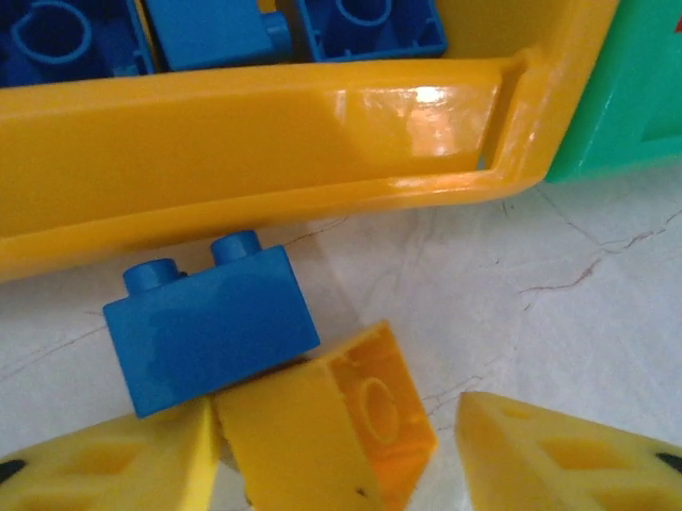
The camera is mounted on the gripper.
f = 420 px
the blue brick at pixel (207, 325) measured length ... 3 cm.
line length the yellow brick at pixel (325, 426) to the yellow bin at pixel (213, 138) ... 5 cm.
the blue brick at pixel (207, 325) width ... 2 cm.
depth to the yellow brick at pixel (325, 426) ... 7 cm.
